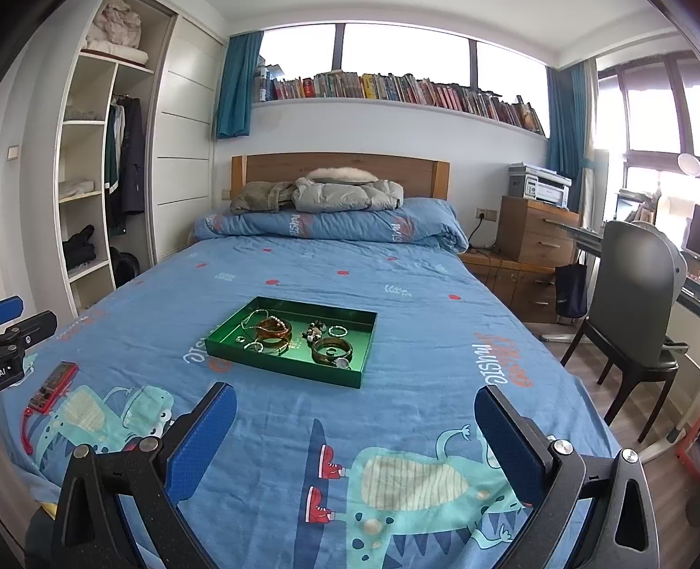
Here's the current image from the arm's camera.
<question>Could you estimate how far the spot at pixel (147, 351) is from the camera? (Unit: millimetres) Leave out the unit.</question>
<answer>457</answer>
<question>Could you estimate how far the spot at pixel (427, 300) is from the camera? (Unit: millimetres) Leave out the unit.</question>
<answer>787</answer>
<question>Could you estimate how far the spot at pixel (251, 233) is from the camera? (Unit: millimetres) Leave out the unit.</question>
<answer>1486</answer>
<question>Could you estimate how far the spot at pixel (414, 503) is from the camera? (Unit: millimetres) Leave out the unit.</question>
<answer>236</answer>
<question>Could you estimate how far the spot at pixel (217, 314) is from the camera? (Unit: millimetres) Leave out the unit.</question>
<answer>629</answer>
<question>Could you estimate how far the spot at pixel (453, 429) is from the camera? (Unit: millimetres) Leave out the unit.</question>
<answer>337</answer>
